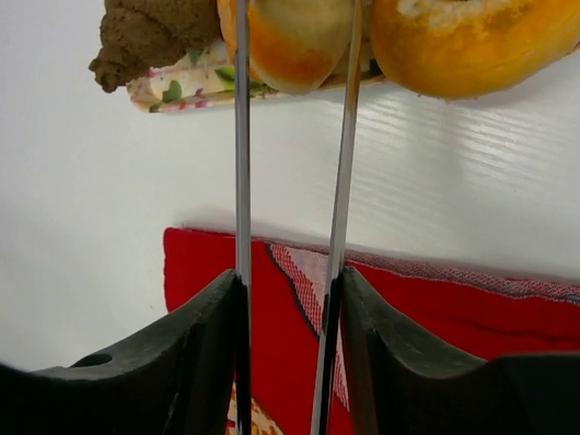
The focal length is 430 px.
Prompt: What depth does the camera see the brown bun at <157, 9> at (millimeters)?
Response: About 233 millimeters

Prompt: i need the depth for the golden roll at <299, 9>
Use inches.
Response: About 6.6 inches

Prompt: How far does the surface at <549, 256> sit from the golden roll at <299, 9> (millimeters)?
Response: About 157 millimeters

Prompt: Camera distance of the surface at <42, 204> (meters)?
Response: About 0.428 meters

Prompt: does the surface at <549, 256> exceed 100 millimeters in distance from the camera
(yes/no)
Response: Yes

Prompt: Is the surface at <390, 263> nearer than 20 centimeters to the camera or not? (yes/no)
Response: No

